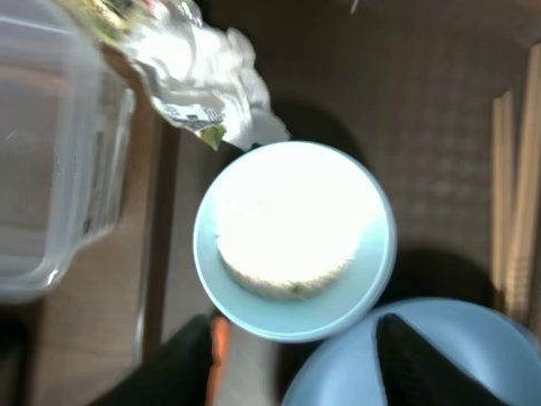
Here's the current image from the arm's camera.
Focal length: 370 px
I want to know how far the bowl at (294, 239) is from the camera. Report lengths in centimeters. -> 25
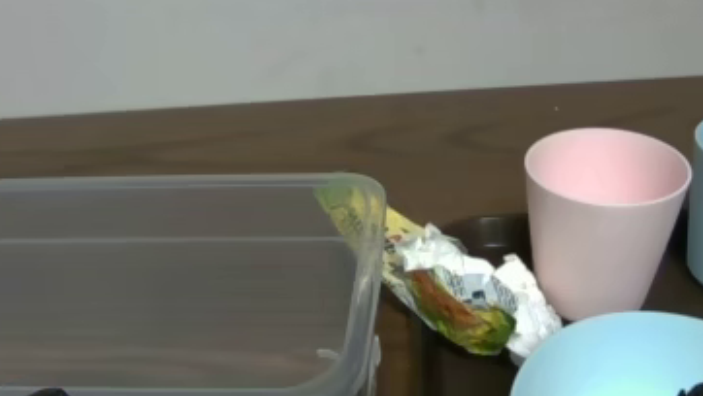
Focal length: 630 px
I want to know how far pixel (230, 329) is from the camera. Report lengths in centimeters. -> 34
